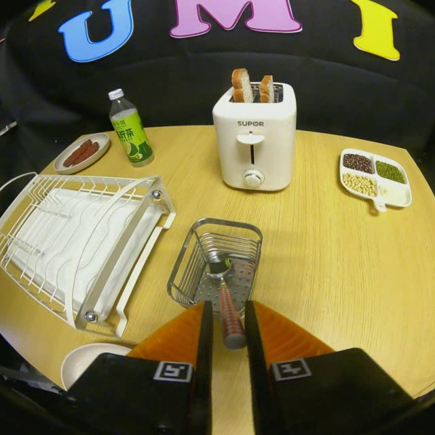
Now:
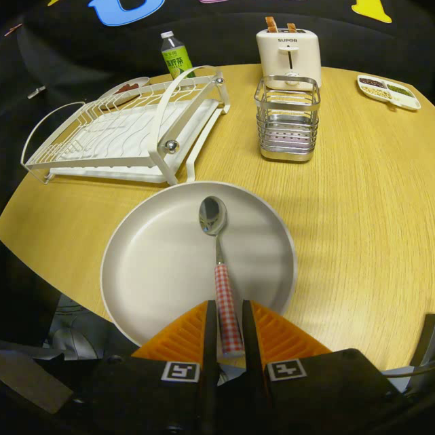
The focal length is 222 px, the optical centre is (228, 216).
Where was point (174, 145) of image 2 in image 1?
[94, 316]
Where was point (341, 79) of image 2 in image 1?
[320, 155]
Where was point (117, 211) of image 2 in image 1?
[66, 333]
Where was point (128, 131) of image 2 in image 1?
[72, 228]
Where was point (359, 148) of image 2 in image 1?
[309, 299]
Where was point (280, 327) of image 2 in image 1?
on the gripper
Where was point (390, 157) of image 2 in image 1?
[345, 308]
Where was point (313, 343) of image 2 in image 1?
on the gripper
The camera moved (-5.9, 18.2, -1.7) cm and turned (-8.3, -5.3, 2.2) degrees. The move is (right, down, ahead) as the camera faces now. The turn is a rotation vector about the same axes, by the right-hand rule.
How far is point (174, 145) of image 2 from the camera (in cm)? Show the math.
Same point in image 1: (94, 316)
Lens distortion: too large to triangulate
Depth by eye: about 22.0 cm
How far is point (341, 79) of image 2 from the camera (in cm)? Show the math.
Same point in image 1: (320, 155)
Lens distortion: too large to triangulate
Depth by eye: about 40.0 cm
